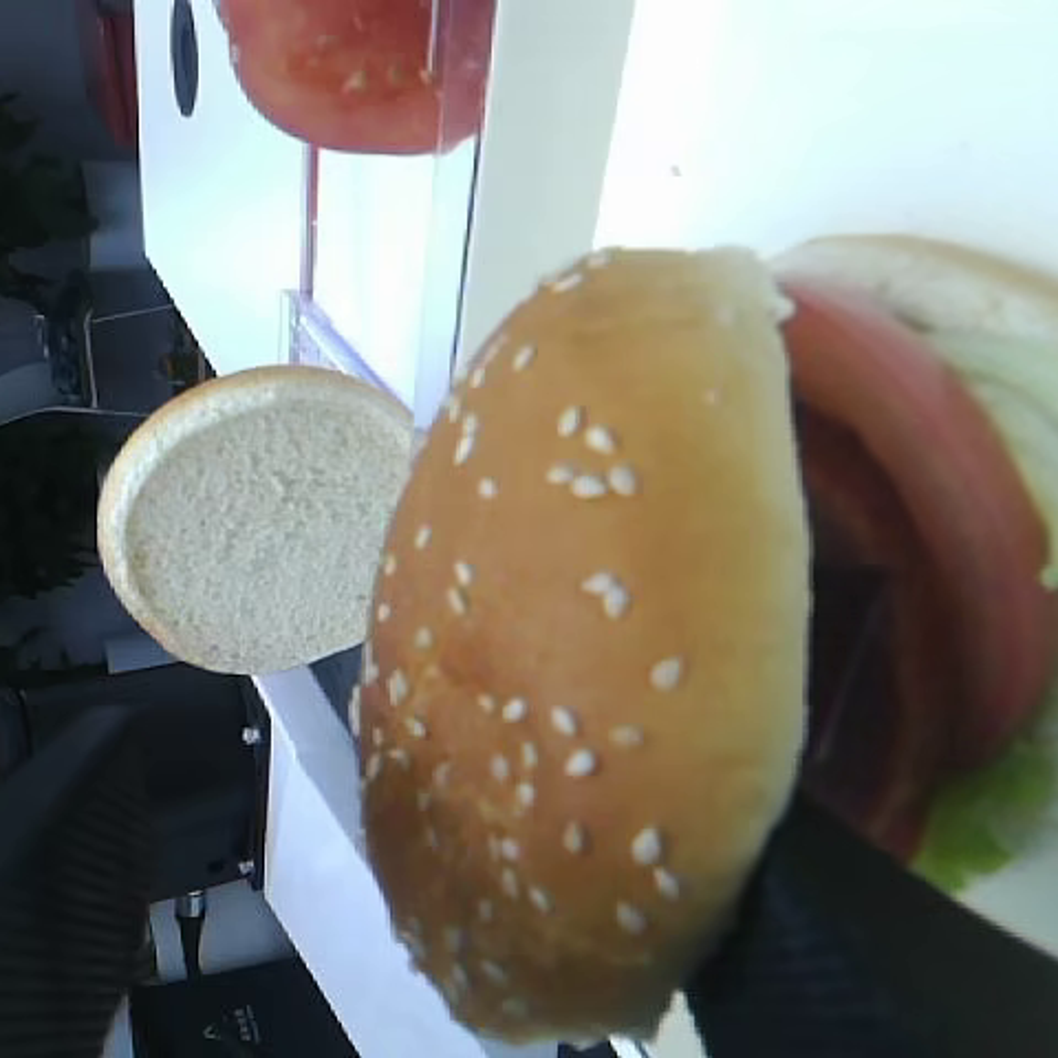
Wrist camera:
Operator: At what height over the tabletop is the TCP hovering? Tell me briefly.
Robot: I'd estimate 8.0 centimetres.
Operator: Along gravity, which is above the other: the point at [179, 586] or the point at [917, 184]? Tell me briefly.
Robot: It's the point at [179, 586].
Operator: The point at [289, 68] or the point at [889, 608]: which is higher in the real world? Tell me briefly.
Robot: The point at [289, 68] is higher.
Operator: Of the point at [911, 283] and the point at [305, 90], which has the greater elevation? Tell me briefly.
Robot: It's the point at [305, 90].
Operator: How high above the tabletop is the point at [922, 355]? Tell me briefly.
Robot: Its height is 2.6 centimetres.
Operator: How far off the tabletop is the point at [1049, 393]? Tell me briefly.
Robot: Its height is 2.1 centimetres.
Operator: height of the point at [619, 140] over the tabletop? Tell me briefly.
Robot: It's 0.0 centimetres up.
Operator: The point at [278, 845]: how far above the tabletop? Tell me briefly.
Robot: It's 2.1 centimetres up.
